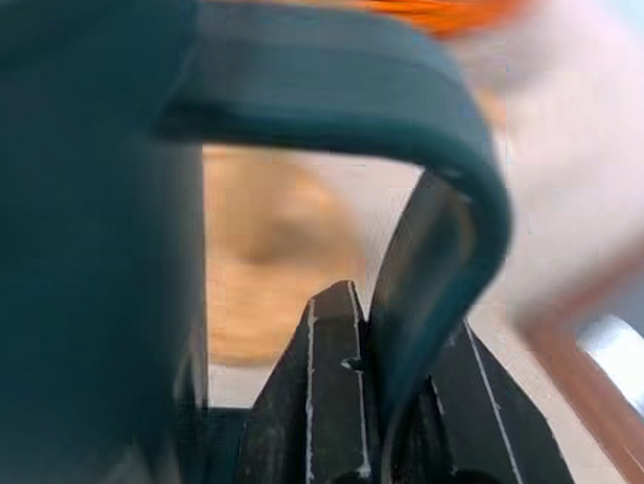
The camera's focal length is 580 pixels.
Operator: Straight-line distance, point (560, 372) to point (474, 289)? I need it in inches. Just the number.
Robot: 8.7
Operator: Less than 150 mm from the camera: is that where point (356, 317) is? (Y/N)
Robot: Y
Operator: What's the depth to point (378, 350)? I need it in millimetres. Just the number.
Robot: 74
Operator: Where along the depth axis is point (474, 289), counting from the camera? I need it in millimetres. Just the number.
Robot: 58
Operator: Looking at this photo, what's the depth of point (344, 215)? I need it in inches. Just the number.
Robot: 11.0
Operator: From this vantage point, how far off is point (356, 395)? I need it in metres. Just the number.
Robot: 0.065
